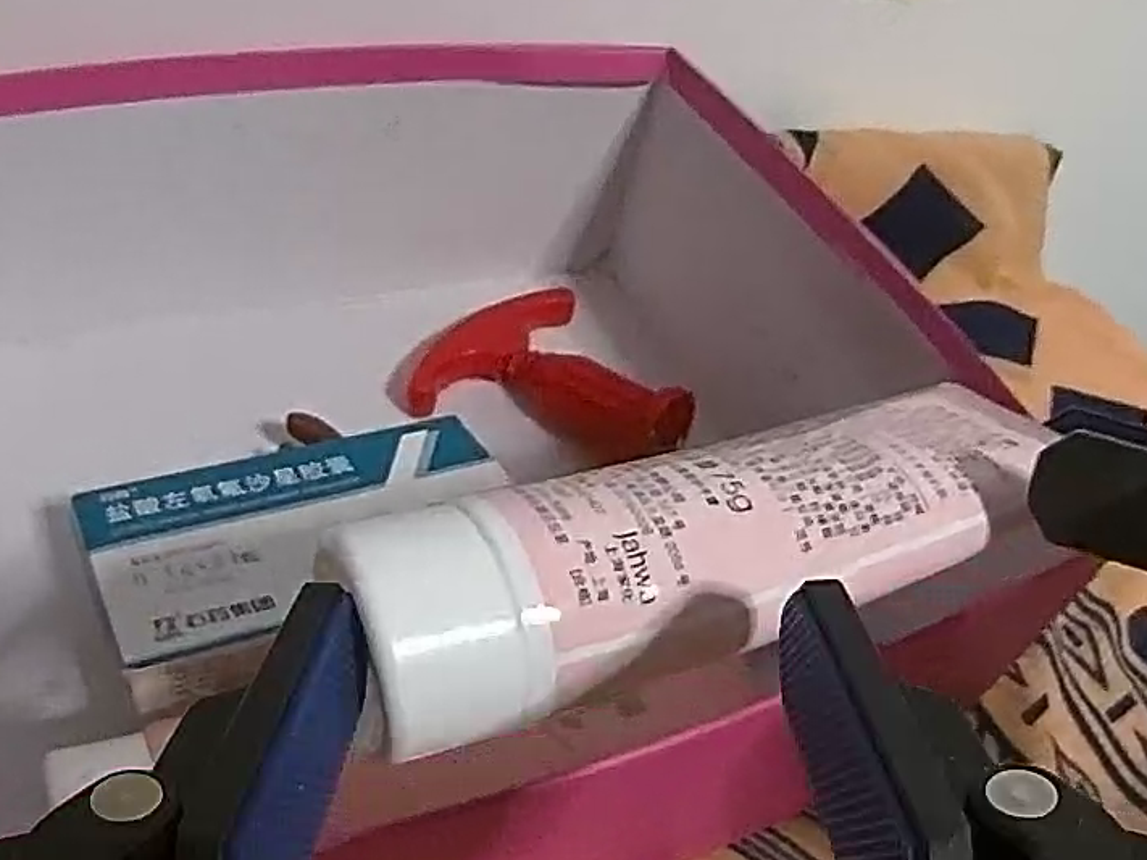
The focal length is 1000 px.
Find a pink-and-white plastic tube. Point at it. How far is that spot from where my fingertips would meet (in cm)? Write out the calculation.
Where the fingertips would meet: at (574, 608), depth: about 13.1 cm
Pink-and-white plastic tube: at (505, 601), depth: about 11.6 cm
Forward = object depth - fingertip depth = 11.6 - 13.1 = -1.5 cm
Right of the fingertips: about -0.8 cm
Down from the fingertips: about -0.5 cm
Total distance = sqrt(forward^2 + right^2 + down^2) = sqrt((-1.5)^2 + (-0.8)^2 + (-0.5)^2) = 1.8 cm
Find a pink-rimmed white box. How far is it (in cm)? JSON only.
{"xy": [39, 288], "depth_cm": 30.5}
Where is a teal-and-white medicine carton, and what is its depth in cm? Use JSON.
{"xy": [200, 557], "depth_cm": 22.5}
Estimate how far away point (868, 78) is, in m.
0.47
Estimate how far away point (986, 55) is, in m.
0.49
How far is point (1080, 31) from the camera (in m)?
0.51
